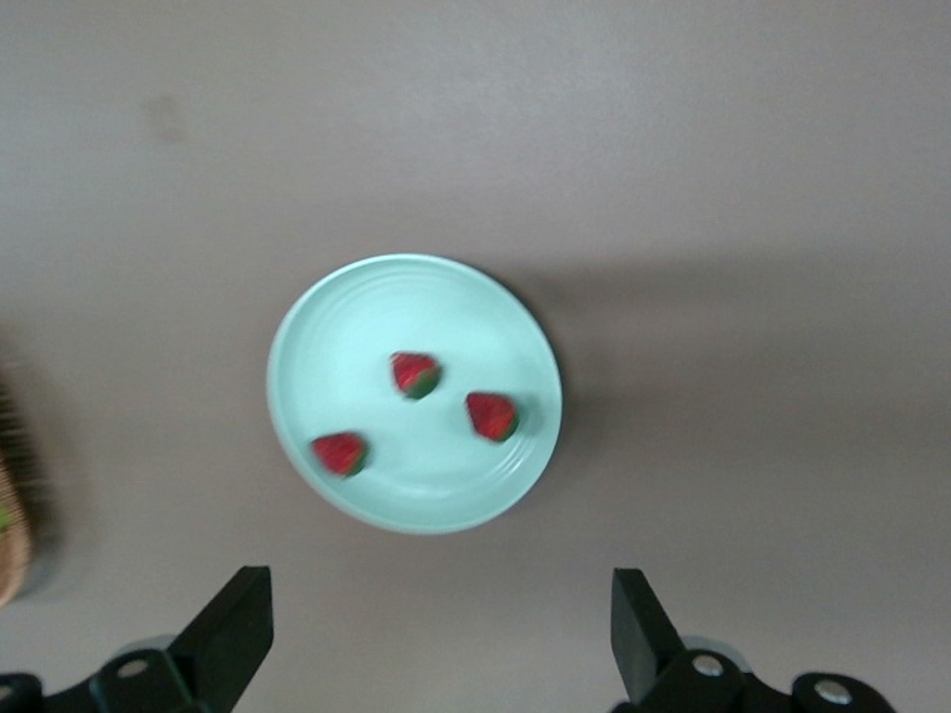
### tcp to the strawberry located at (494, 415) along the approach axis, how far
About 21.2 centimetres.

### tcp to the pale mint-green plate located at (434, 479) along the approach axis, how far
About 25.2 centimetres.

### Move the jaws to point at the strawberry located at (494, 415): how far each way?
Right: 1.9 centimetres and up: 1.0 centimetres.

### Does the end effector have to travel left to line up with the pale mint-green plate located at (434, 479)?
Yes.

